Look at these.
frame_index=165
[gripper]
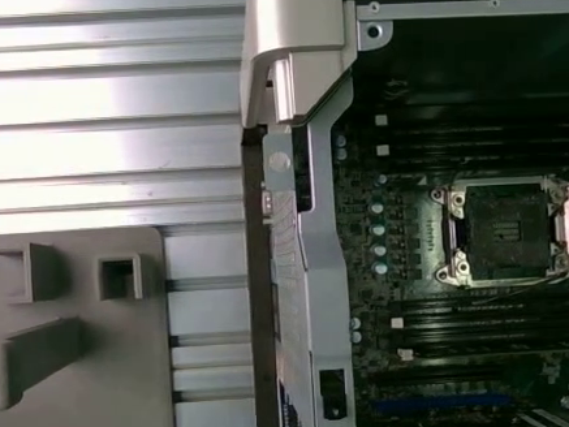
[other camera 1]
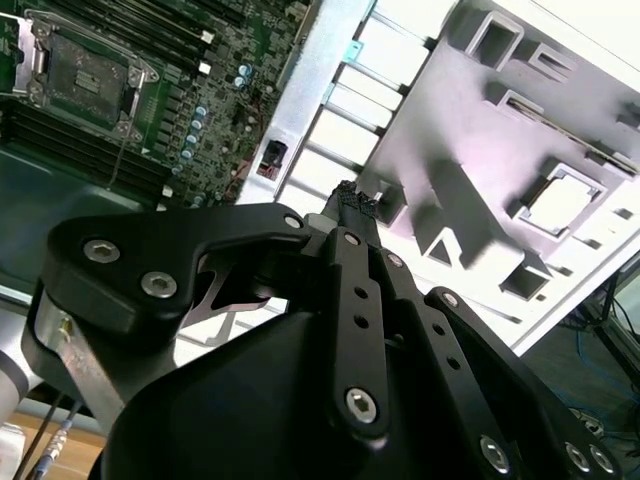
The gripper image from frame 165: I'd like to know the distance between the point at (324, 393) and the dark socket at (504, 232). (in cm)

22.6 centimeters

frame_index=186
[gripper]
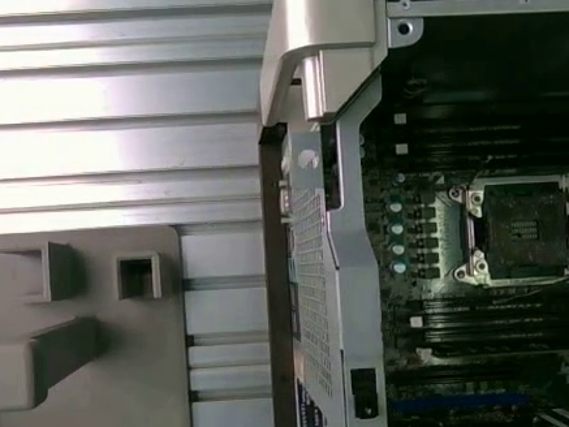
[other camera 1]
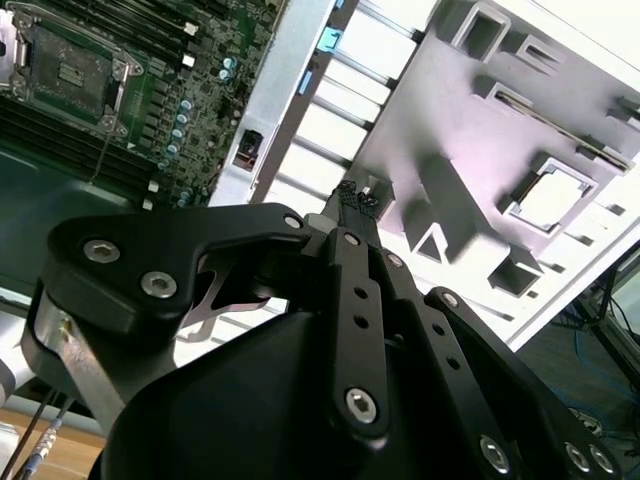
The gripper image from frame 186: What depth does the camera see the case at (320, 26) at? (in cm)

21.4 centimeters

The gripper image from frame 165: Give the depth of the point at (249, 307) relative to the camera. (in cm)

36.7 centimeters

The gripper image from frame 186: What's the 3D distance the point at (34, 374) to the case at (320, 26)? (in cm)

19.0 centimeters

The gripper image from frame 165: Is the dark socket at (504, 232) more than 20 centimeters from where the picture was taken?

Yes

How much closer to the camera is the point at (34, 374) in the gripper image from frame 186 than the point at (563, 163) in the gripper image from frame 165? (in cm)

17.1 centimeters

